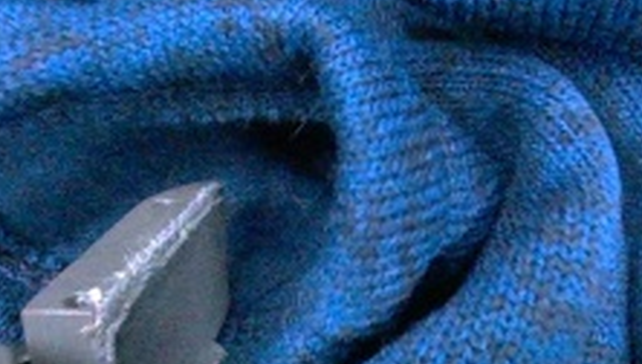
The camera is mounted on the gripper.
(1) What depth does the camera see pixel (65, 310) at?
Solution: 67 millimeters
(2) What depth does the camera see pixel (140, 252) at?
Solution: 77 millimeters
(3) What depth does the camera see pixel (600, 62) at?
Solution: 81 millimeters
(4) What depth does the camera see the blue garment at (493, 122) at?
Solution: 83 millimeters
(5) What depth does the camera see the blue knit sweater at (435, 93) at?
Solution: 88 millimeters
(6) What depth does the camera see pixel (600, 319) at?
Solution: 82 millimeters
